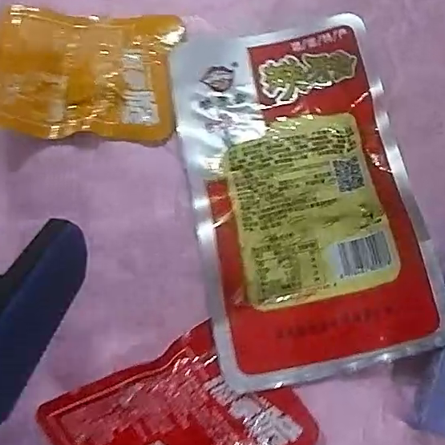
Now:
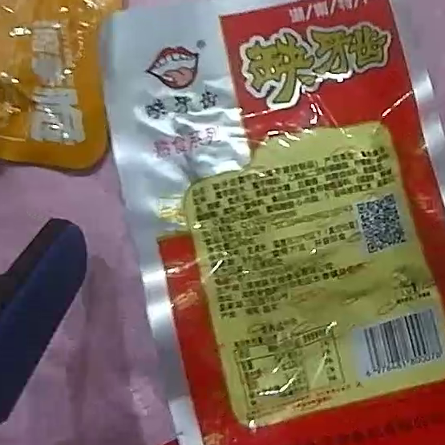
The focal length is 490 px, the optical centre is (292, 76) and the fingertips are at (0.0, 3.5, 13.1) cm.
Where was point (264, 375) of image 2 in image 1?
[271, 271]
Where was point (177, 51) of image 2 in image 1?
[219, 69]
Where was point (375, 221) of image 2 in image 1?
[345, 173]
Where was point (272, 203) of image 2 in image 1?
[278, 158]
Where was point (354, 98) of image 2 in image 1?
[332, 98]
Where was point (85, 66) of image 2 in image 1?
[159, 77]
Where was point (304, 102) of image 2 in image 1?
[300, 100]
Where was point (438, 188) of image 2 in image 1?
[386, 152]
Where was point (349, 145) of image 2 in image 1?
[328, 125]
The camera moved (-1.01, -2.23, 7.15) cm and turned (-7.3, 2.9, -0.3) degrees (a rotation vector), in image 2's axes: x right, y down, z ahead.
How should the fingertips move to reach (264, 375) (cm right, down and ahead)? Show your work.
Same point in image 1: (271, 271)
Lens distortion: too large to triangulate
Estimated depth ~ 9.9 cm
Right of the camera ~ -0.7 cm
Down from the camera ~ 7.0 cm
Offset = (right, down, depth) - fingertips = (-0.7, 7.0, 9.9) - (0.0, 3.5, 13.1) = (-0.7, 3.5, -3.2) cm
Would the fingertips close on that exact spot? no
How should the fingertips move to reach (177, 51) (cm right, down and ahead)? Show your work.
Same point in image 1: (219, 69)
Lens distortion: small
Corrected for the turn = (219, 69) rotated by (7.3, -2.9, 0.3) degrees = (193, 5)
Shift in y = 5 - 51 = -46 px
Pixels from centre = 5 - 76 = -71 px
Depth = (focal length * move down - pixels from centre * move ahead) / shift = (490 * (-2.23) - (-71) * 7.15) / (-46) = (-1092.7 - (-507.65)) / (-46) = -585.05 / (-46) = 12.7 cm
Right of the camera = (x - centre x) * depth / focal length = (177 - 292) * 12.7 / 490 = -3.0 cm
Down from the camera = (y - centre y) * depth / focal length = (51 - 76) * 12.7 / 490 = -0.6 cm
Offset = (right, down, depth) - fingertips = (-3.0, -0.6, 12.7) - (0.0, 3.5, 13.1) = (-3.0, -4.1, -0.4) cm
Would the fingertips close on that exact spot? no
